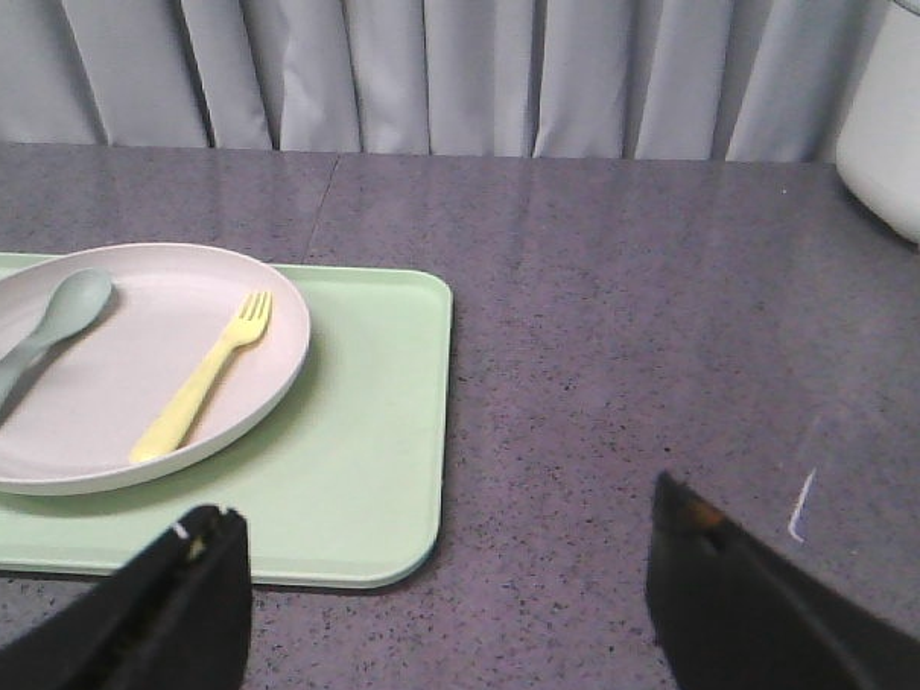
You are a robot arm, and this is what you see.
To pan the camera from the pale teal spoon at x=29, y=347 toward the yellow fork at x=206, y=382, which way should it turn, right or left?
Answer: Right
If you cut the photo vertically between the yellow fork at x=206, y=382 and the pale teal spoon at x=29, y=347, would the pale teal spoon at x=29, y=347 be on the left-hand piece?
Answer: Yes
